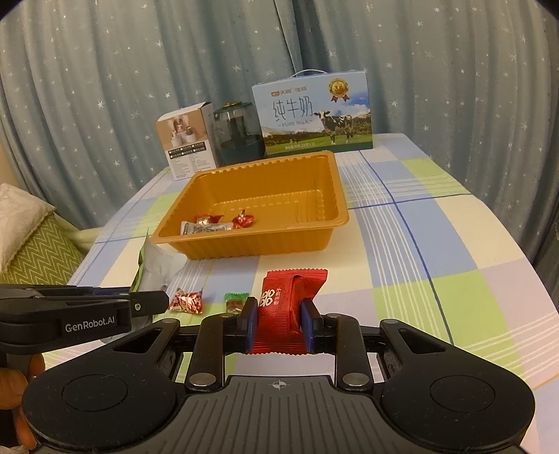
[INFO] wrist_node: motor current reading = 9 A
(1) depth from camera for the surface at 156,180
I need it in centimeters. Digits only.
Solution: 73.6
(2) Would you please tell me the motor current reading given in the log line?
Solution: 9 A
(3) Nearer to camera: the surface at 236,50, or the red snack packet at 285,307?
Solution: red snack packet at 285,307
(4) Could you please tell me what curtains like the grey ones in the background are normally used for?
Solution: They are normally used to cover a window, keeping out light and giving privacy.
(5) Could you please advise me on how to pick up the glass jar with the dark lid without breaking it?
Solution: Grip its sides gently and steadily.
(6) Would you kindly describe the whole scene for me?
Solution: A table with a striped, pastel-coloured covering stands in front of grey curtains, with an open cardboard box and several small packets on it. Behind the box are a jar with a dark lid and two printed cartons, one of them showing a cow in a field. A black gripper reaches in from the near edge, and a patterned green cushion is off to the left.
